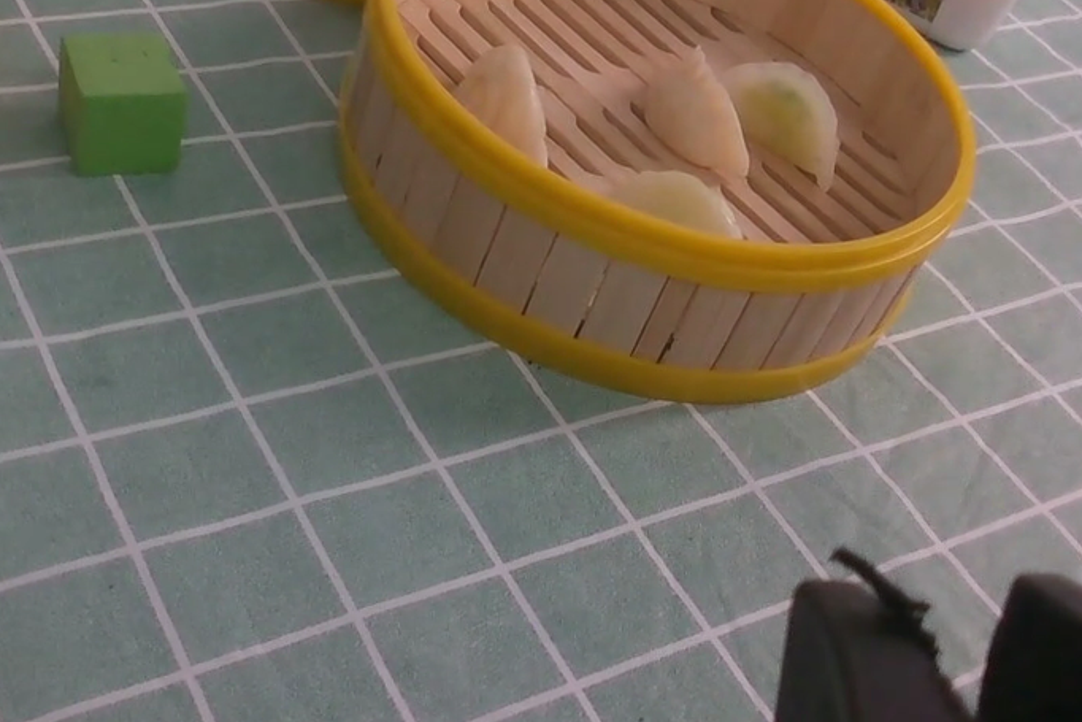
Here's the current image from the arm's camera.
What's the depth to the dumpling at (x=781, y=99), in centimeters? 54.2 cm
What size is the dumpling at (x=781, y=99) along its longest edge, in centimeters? 5.1 cm
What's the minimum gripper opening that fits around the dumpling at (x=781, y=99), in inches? 1.4 in
